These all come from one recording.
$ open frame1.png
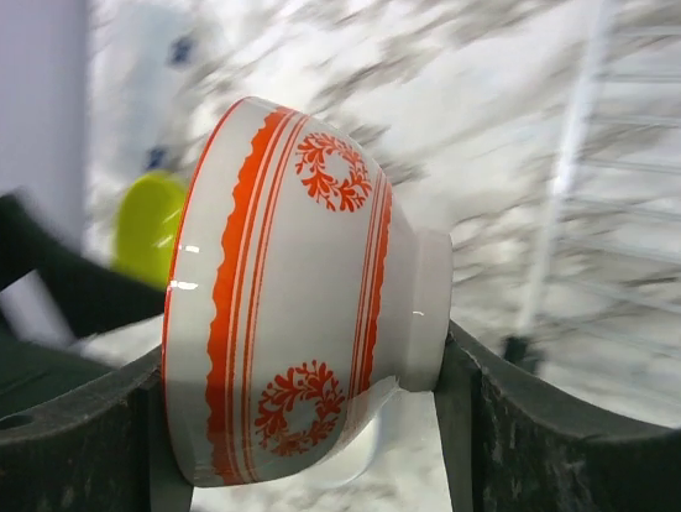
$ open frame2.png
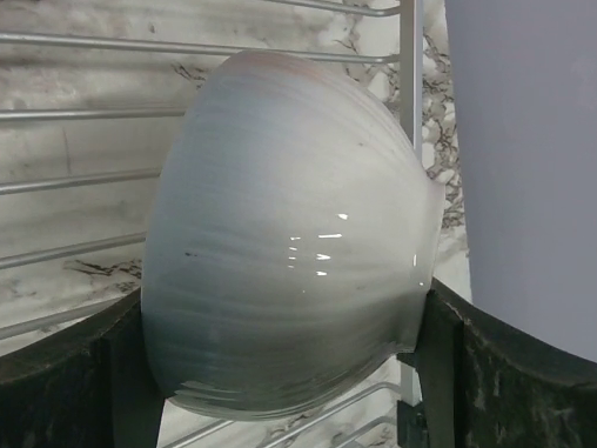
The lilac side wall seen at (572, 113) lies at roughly 33 cm from the camera.
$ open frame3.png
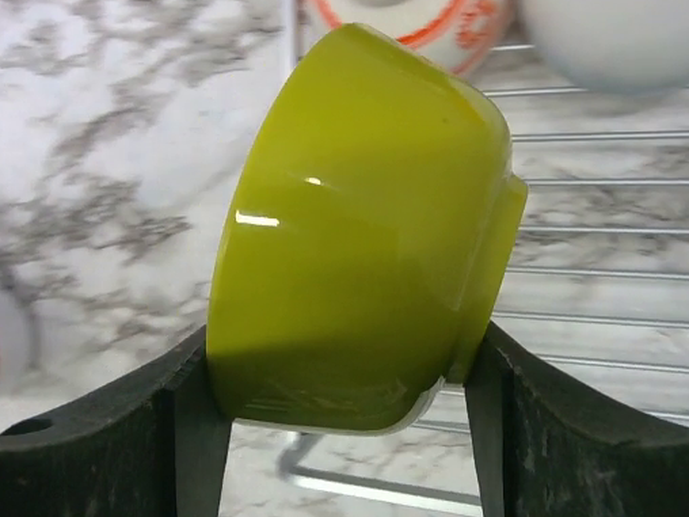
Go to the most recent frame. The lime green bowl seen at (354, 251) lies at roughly 10 cm from the camera.
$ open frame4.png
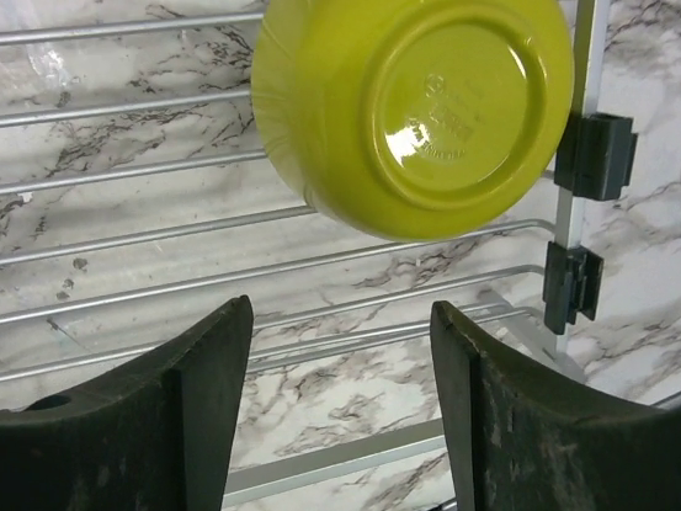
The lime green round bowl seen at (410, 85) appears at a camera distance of 13 cm.
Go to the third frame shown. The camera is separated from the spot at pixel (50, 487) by 6 cm.
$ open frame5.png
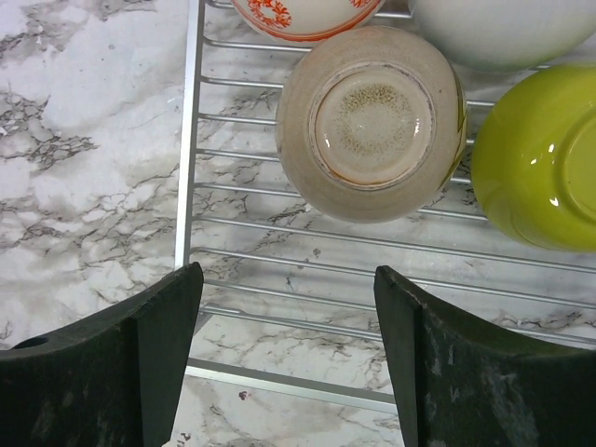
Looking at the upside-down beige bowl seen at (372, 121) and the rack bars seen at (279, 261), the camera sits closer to the upside-down beige bowl.
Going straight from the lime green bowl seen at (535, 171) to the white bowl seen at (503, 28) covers 7 cm.
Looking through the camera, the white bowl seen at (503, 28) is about 17 cm away.
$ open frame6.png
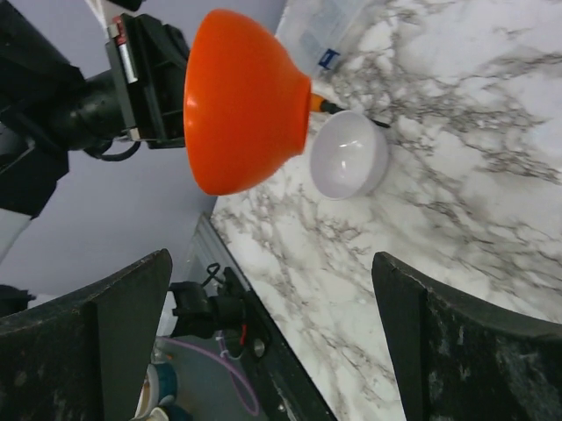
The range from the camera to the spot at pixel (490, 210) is 33 cm.
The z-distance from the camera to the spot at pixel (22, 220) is 33 cm.
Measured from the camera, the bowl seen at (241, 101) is 17 cm away.
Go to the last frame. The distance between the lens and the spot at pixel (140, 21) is 26 cm.
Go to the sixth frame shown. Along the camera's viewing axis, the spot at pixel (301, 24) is 52 cm out.
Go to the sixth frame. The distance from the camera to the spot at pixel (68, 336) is 8 cm.
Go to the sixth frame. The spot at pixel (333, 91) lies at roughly 52 cm from the camera.
